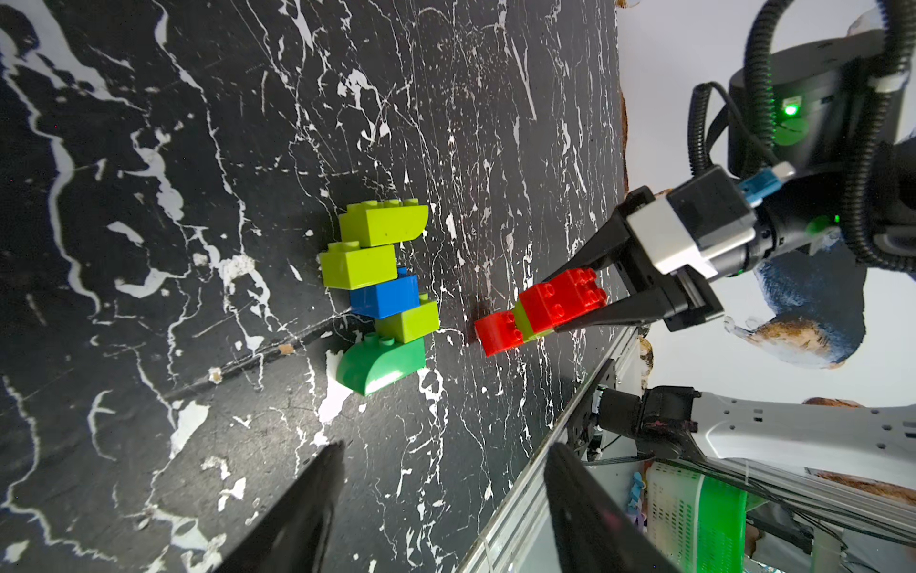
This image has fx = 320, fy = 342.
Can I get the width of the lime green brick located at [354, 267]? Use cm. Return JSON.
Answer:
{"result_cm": 2.3}
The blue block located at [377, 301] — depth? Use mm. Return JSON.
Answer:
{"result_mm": 180}
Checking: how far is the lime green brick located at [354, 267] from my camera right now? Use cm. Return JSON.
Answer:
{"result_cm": 16.7}
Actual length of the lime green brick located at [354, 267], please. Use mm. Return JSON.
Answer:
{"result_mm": 42}
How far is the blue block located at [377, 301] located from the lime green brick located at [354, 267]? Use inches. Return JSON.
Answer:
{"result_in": 0.9}
